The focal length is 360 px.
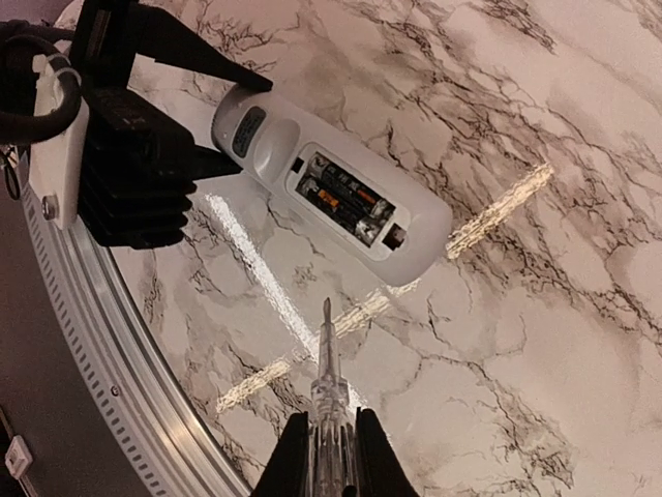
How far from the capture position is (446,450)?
0.20m

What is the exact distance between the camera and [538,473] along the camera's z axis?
0.592 ft

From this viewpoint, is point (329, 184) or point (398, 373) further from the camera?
point (398, 373)

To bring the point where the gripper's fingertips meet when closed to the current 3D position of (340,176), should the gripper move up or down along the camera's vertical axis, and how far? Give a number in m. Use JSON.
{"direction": "up", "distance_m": 0.082}

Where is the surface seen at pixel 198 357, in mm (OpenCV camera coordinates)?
(-98, 87, 259)

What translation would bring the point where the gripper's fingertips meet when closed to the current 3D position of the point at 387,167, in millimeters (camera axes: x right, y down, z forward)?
(26, -86, 59)

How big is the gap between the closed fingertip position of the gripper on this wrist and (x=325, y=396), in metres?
0.009

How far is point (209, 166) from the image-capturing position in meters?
0.18

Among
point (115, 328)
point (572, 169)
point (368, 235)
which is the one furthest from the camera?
point (115, 328)

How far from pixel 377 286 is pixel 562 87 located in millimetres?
186

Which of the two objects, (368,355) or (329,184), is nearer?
(329,184)

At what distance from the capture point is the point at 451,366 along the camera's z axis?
20.5 centimetres

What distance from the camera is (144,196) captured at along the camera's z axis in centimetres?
7.4

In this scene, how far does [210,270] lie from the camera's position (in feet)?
0.84

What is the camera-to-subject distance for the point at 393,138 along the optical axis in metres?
0.22

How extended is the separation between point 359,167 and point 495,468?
215mm

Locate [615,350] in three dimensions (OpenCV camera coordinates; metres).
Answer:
(0.191, 0.068, 0.171)

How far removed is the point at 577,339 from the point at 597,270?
4.5cm

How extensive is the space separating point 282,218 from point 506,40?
0.20 m

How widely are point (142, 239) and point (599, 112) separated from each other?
265 mm

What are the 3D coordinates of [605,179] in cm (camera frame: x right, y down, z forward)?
(18.2, -4.3, 17.7)

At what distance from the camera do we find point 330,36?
9.30 inches

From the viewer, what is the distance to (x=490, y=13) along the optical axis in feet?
0.66

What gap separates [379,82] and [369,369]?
191 millimetres

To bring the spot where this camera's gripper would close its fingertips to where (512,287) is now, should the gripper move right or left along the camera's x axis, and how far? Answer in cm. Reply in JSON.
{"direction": "right", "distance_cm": 11.3}

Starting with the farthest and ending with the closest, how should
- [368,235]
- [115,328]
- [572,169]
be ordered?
[115,328]
[572,169]
[368,235]
